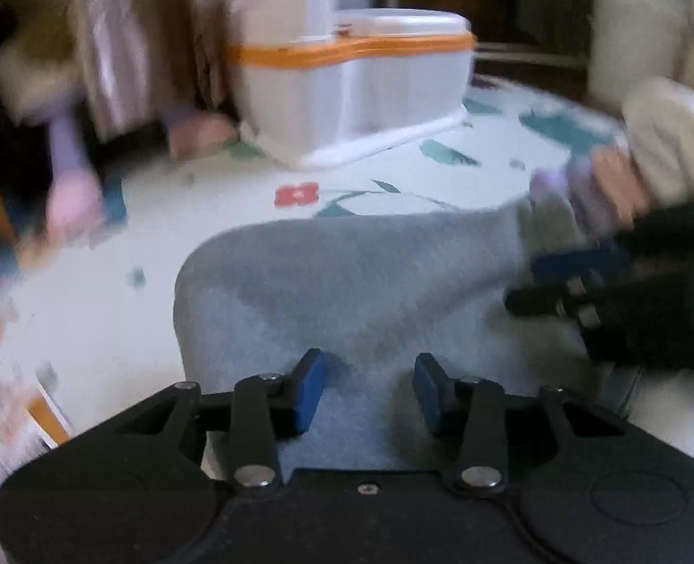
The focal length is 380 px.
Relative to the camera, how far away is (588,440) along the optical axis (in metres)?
0.061

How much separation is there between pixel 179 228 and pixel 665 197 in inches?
17.54

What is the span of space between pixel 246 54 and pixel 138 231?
272mm

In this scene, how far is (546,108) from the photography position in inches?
26.05

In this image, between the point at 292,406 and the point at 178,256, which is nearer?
the point at 292,406

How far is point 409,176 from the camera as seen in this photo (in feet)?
1.446

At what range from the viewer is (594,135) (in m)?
0.555

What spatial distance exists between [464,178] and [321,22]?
256mm

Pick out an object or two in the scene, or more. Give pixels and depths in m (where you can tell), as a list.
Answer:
- grey garment (346, 278)
- orange band (349, 50)
- patterned play mat (109, 304): 0.313 m

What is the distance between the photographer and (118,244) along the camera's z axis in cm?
38.6

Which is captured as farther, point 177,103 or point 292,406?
point 177,103

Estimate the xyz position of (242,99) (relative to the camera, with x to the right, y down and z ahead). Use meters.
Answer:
(-0.164, -0.277, 0.524)

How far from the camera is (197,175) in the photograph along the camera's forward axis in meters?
0.496

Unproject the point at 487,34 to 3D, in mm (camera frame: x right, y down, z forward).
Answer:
(441, -798, 984)

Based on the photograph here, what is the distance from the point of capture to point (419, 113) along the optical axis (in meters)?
0.523

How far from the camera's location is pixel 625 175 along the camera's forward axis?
0.209 meters

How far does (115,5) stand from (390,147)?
1.478 feet

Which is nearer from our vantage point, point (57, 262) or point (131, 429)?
point (131, 429)
